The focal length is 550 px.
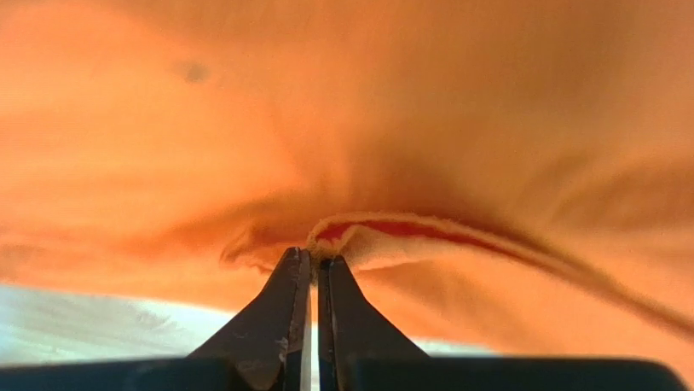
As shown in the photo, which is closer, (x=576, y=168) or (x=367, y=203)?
(x=576, y=168)

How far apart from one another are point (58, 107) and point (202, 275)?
0.09 meters

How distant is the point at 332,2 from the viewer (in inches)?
4.75

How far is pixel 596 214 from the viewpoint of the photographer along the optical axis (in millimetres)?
139

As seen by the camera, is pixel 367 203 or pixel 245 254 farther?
pixel 245 254

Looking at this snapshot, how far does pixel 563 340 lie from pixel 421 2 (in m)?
0.12

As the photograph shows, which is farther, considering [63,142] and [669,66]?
[63,142]

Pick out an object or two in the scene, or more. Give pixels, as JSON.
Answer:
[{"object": "orange cloth", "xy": [420, 83]}]

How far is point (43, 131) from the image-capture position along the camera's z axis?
18.4cm

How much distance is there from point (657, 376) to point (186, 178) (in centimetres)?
16.7

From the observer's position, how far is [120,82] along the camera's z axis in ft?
0.51

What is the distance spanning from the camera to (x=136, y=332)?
0.31m

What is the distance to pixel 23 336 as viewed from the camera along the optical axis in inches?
14.85

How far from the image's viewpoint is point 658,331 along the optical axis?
15.9 centimetres

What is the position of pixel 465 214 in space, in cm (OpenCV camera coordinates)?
(3.3, 0.5, 15.4)

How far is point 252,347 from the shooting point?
0.266 ft

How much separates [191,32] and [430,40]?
5.8 cm

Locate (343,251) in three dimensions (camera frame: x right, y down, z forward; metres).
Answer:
(-0.001, 0.016, 0.159)
